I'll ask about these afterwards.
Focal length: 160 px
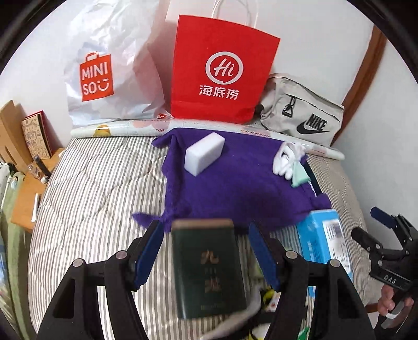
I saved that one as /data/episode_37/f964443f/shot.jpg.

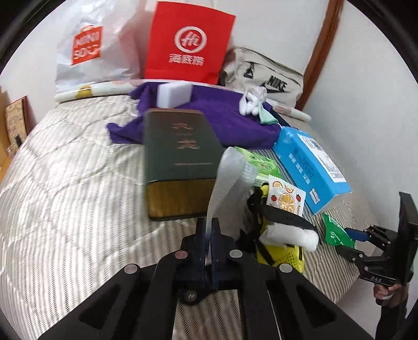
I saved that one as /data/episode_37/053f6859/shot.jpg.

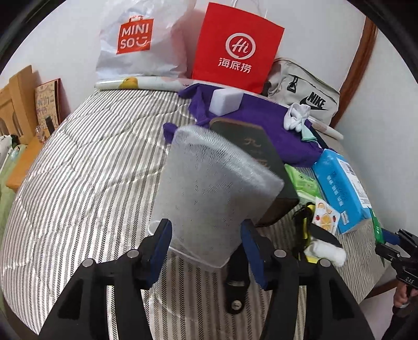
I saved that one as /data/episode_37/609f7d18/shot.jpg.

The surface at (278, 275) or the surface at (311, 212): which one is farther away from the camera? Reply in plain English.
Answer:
The surface at (311, 212) is the farther one.
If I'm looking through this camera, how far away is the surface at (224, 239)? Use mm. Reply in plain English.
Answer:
Depth: 122mm.
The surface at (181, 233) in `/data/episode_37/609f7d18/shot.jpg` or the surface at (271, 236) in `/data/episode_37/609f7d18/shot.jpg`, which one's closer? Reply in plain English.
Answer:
Should be the surface at (181, 233) in `/data/episode_37/609f7d18/shot.jpg`.
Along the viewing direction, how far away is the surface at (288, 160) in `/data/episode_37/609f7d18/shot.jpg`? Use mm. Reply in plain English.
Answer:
Looks like 256mm.
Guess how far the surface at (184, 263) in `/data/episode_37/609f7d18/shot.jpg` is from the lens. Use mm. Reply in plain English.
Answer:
It's 137mm away.
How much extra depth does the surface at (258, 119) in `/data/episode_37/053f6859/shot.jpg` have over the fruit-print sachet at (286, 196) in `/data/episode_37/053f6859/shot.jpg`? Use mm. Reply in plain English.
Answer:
Depth difference is 193mm.
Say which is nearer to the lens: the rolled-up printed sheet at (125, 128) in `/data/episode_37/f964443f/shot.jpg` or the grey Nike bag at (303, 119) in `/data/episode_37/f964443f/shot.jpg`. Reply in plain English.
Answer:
I'd say the rolled-up printed sheet.
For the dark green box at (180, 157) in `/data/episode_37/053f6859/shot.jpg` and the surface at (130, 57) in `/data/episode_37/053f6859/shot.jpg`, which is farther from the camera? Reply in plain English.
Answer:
The surface at (130, 57) in `/data/episode_37/053f6859/shot.jpg` lies farther out.
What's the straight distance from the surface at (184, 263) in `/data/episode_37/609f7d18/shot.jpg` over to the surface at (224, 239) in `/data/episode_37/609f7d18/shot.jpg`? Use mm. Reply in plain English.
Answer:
Roughly 49mm in a straight line.
